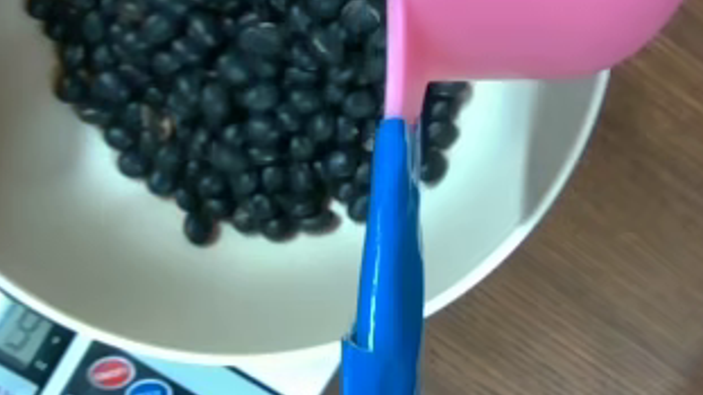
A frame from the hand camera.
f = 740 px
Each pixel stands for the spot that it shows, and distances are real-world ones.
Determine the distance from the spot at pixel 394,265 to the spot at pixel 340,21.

In the real scene, the spot at pixel 394,265 and the spot at pixel 340,21 are separated by 5.4in, point to point.

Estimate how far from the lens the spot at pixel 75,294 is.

The spot at pixel 75,294 sits 6.8in from the camera.

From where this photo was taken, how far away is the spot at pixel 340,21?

The z-distance from the camera to the spot at pixel 340,21 is 8.0in.

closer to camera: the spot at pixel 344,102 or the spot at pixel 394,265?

Of the spot at pixel 344,102 and the spot at pixel 394,265, the camera is closer to the spot at pixel 394,265.

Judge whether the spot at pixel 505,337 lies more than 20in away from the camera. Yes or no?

no

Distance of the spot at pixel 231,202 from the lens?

From the lens, the spot at pixel 231,202 is about 8.6in away.

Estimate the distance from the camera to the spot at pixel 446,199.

The distance from the camera to the spot at pixel 446,199 comes out to 8.2in.

